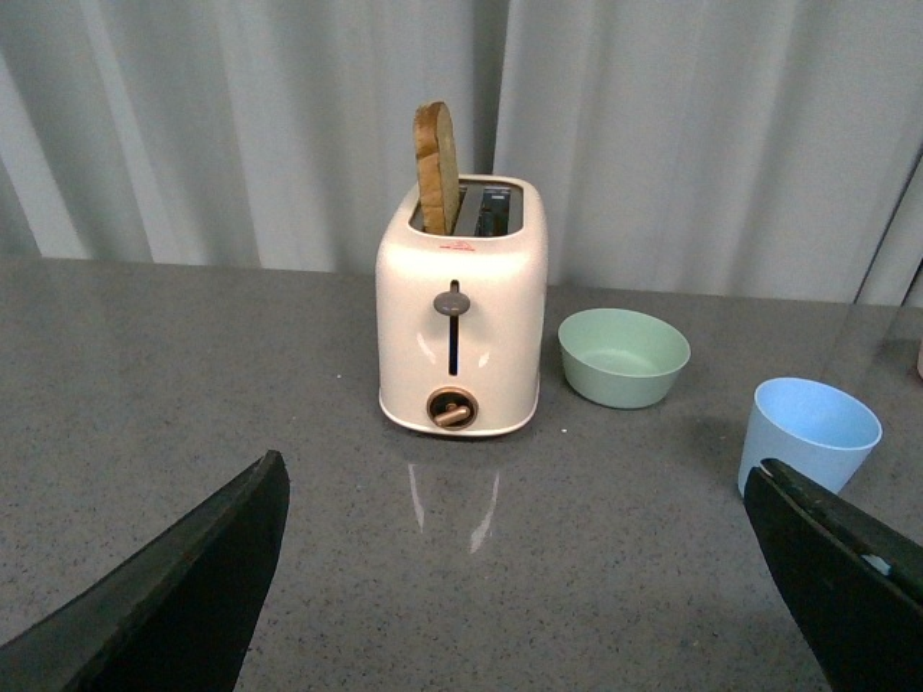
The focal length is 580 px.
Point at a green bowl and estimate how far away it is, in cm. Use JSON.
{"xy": [623, 356], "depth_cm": 58.6}
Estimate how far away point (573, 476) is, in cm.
44.2
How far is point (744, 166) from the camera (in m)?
0.642
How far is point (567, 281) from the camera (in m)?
0.751
